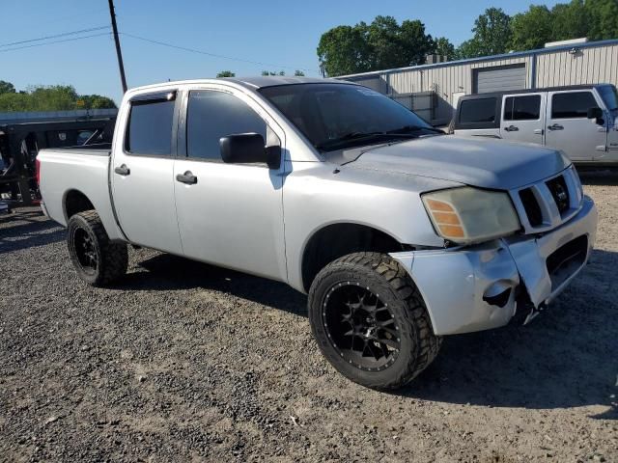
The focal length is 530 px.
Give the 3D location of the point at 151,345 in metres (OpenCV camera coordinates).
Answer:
(-1.19, 0.86, 4.00)

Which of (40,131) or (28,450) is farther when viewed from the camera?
(40,131)

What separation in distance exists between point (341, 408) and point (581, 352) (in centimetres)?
163

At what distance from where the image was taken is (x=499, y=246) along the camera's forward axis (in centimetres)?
274

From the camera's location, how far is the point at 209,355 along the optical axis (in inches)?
148

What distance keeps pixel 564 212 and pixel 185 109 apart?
2843 millimetres

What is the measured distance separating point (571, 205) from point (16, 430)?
3.58 meters

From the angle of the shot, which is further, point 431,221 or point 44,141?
point 44,141

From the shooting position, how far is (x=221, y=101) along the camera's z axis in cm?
397

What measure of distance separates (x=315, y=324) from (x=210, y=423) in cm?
85

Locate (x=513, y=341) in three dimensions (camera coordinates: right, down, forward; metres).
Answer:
(1.39, 0.75, 3.61)

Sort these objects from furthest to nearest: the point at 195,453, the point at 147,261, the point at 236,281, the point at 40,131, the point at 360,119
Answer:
the point at 40,131 → the point at 147,261 → the point at 236,281 → the point at 360,119 → the point at 195,453

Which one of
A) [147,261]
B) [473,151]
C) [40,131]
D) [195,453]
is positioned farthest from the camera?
[40,131]

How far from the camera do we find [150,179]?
4375 mm

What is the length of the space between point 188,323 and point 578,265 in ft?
9.66

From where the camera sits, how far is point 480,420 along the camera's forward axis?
2.79 m

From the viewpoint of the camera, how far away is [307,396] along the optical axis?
314cm

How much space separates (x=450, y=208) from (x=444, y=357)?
122 centimetres

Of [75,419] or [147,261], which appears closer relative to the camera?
[75,419]

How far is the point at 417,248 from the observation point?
2.85 m

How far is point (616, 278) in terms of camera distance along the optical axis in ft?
15.2

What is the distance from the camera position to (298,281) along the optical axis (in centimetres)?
348

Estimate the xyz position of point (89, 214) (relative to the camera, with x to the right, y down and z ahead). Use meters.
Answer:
(-2.20, -0.17, 5.31)
